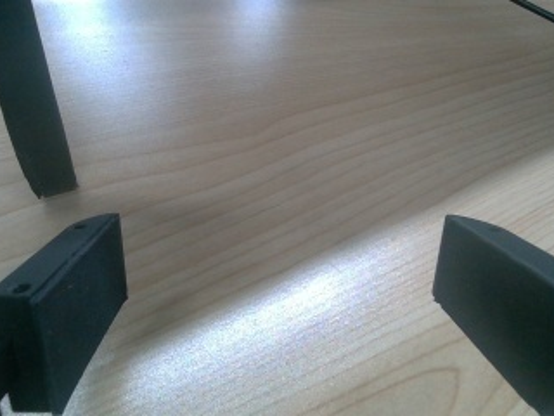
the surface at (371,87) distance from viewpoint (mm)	225
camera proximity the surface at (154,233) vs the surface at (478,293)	surface at (478,293)
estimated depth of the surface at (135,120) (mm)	163
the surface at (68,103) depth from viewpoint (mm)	161
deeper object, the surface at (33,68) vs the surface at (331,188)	surface at (331,188)
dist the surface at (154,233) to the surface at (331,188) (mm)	76
